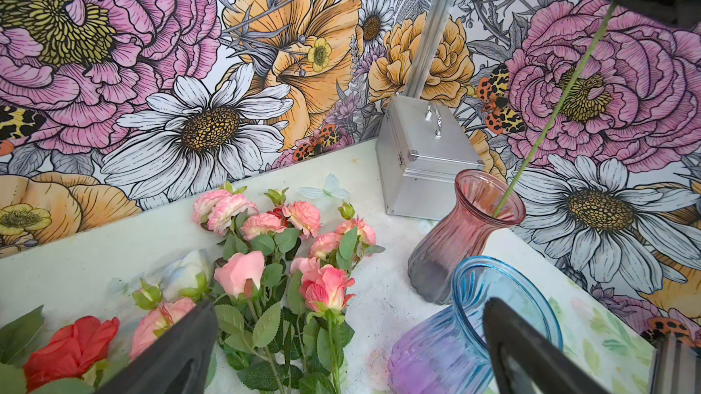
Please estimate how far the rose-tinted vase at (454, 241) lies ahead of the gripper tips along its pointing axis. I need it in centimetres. I'd say 25.7 centimetres.
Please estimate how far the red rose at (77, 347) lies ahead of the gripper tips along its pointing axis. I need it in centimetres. I'd say 11.8 centimetres.
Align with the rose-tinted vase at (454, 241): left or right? It's right for the rose-tinted vase at (454, 241).
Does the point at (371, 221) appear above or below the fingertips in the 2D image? The point at (371, 221) appears above the fingertips in the 2D image.
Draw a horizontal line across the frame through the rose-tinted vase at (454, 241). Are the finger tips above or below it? In the frame, the finger tips are below the rose-tinted vase at (454, 241).
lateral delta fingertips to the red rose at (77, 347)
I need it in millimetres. My estimate is 303 millimetres left.
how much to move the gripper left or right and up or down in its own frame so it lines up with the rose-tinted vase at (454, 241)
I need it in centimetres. Go 15.5 centimetres right and 20.0 centimetres down.
